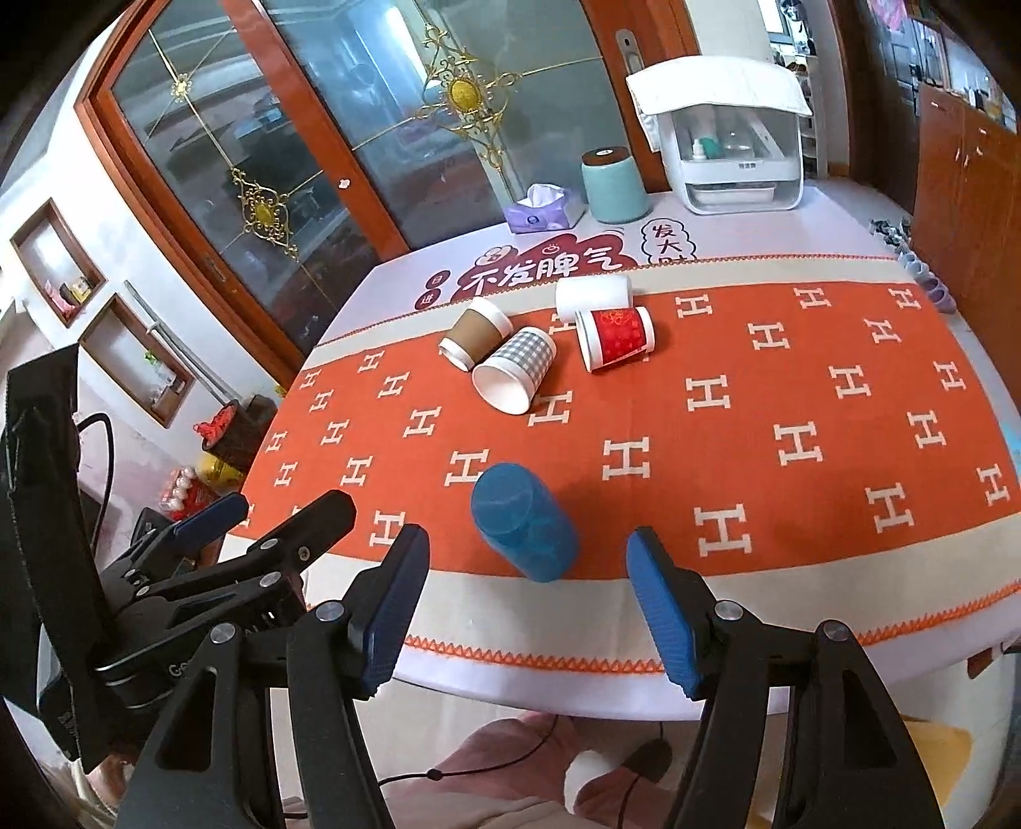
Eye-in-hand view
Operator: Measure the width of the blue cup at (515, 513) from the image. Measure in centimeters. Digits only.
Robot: 6
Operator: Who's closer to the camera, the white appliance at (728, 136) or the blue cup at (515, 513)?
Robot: blue cup
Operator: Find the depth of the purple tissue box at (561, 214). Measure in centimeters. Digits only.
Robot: 68
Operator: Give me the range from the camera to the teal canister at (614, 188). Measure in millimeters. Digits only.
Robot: 598
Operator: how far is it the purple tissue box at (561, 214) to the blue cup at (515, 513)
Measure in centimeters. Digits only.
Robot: 65
